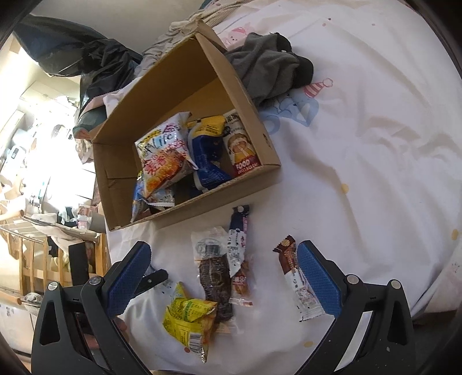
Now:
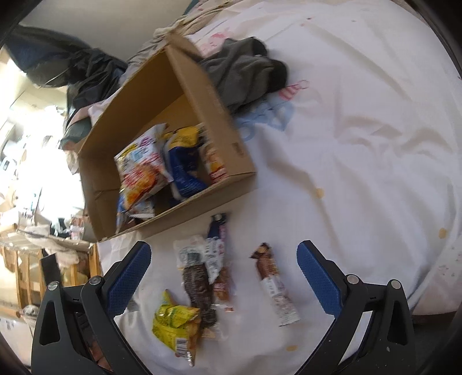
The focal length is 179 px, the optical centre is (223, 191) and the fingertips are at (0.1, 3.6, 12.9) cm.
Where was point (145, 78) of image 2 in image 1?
[171, 65]
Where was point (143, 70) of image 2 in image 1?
[168, 57]
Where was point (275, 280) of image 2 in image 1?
[299, 273]
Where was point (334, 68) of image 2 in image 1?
[357, 69]
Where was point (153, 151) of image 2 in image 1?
[178, 138]
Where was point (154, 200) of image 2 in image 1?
[174, 189]
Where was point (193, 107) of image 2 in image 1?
[227, 94]
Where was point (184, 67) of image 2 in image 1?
[214, 55]
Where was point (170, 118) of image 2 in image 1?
[192, 108]
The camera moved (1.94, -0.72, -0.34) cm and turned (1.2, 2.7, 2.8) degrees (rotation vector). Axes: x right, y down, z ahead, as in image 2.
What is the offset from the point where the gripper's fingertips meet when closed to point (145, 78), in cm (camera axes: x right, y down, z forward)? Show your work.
In image 1: (171, 65)
Lens distortion: too large to triangulate
Estimated depth ≈ 18.9 cm
Right of the camera ≈ -10.5 cm
Down from the camera ≈ -15.4 cm
From the fingertips = (right, down, depth) - fingertips = (-10.5, -15.4, 18.9) - (0.1, 3.6, 12.9) = (-10.6, -19.0, 6.0) cm
Would closing now pinch that exact spot? no
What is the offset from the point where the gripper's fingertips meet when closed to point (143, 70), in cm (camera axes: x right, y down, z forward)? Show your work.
In image 1: (168, 57)
Lens distortion: too large to triangulate
Estimated depth ≈ 17.3 cm
Right of the camera ≈ -10.3 cm
Down from the camera ≈ -15.7 cm
From the fingertips = (right, down, depth) - fingertips = (-10.3, -15.7, 17.3) - (0.1, 3.6, 12.9) = (-10.4, -19.3, 4.4) cm
Would closing now pinch that exact spot? no
